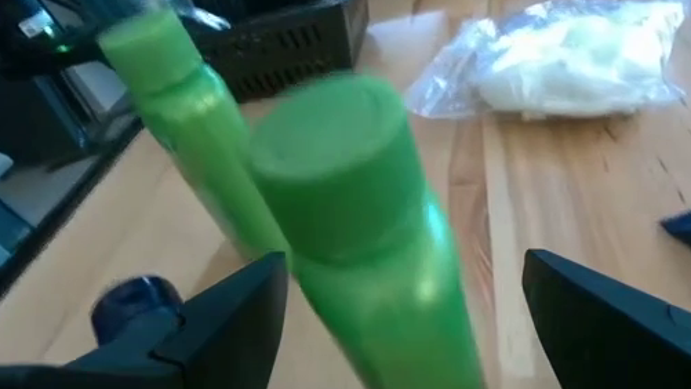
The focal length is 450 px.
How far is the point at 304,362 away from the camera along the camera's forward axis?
0.476 feet

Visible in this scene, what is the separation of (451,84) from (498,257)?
0.100m

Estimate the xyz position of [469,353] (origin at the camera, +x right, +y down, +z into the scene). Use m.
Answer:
(0.021, 0.027, 0.076)

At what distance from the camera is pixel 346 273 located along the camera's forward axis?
6.0cm

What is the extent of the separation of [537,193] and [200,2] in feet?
0.960

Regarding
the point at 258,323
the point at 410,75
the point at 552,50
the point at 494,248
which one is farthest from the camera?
the point at 410,75

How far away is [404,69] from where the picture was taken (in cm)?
26.4

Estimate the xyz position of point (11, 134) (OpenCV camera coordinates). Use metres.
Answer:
(-1.632, -0.294, 2.262)

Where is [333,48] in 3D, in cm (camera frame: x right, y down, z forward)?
(-0.7, -8.2, 25.1)

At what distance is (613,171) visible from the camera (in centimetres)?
16.0

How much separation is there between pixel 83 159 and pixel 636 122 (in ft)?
8.282

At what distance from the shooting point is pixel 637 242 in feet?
0.450

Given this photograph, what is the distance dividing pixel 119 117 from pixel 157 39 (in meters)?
2.744

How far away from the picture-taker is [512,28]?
0.214 m

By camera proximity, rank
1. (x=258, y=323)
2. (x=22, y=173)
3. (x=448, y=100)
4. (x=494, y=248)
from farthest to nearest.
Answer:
(x=22, y=173) > (x=448, y=100) > (x=494, y=248) > (x=258, y=323)

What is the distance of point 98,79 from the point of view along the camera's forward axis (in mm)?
2552

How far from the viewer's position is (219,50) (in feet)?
0.848

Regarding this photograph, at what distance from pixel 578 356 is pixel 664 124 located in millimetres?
133

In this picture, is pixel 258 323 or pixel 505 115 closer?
pixel 258 323

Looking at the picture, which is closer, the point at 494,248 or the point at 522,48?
the point at 494,248

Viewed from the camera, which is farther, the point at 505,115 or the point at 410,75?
the point at 410,75

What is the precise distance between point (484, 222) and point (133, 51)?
0.125 meters

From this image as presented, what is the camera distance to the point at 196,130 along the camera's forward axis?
13.1cm
